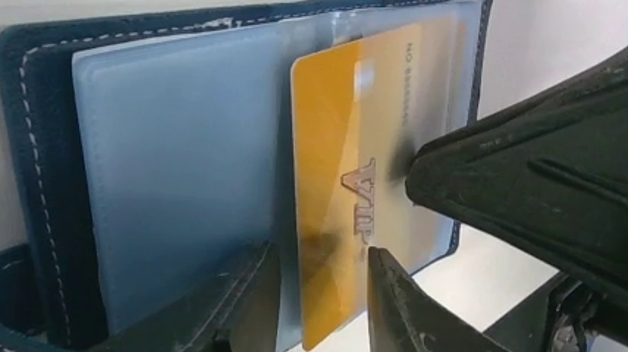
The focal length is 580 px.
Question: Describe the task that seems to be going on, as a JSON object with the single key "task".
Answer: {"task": "sliding a card into or out of a clear sleeve in a card holder"}

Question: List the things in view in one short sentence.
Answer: A gold card, a dark blue card holder with clear sleeves, and black gripper fingers are in view on a pale surface.

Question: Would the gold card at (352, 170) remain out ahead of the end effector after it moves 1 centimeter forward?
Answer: Yep.

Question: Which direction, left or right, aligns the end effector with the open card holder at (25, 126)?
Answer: left

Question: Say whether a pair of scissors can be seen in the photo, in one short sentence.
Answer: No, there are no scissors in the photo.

